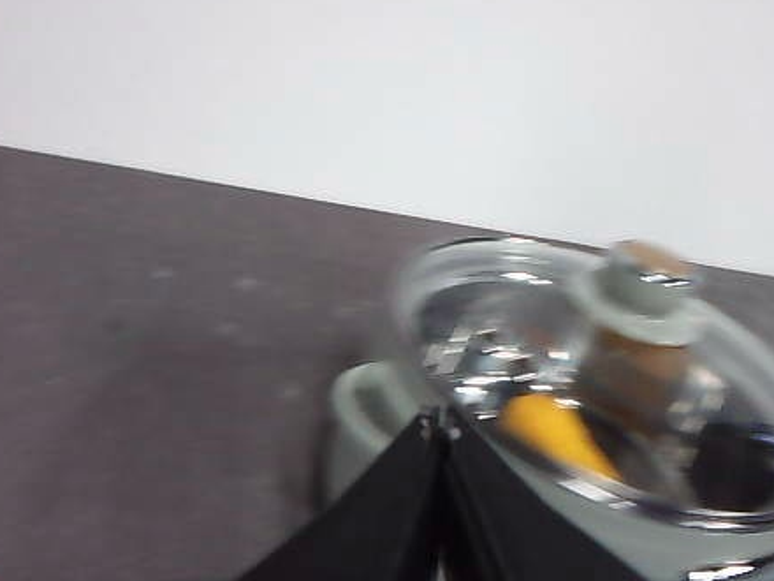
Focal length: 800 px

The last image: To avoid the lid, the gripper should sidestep left.
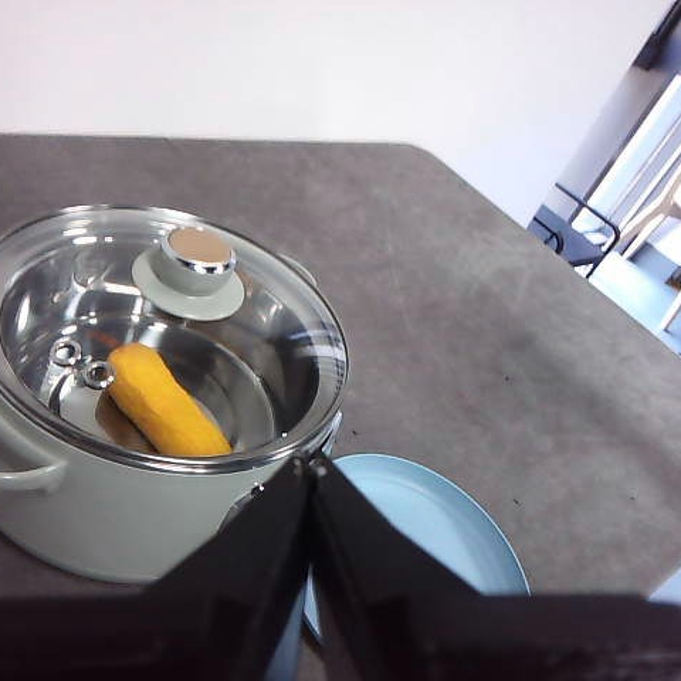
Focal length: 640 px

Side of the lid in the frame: left.
